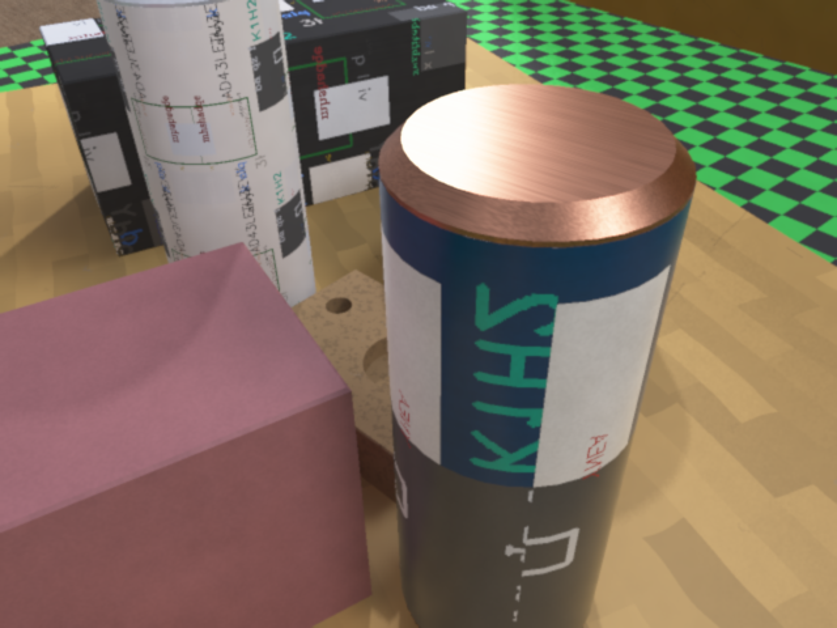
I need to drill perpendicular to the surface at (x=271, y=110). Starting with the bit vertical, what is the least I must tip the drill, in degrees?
90 degrees
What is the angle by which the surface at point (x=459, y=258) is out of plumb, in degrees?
0 degrees
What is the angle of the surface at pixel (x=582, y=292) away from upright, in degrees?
0 degrees
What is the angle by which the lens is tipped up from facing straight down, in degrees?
52 degrees
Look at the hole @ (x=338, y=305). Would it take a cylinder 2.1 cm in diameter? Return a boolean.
false
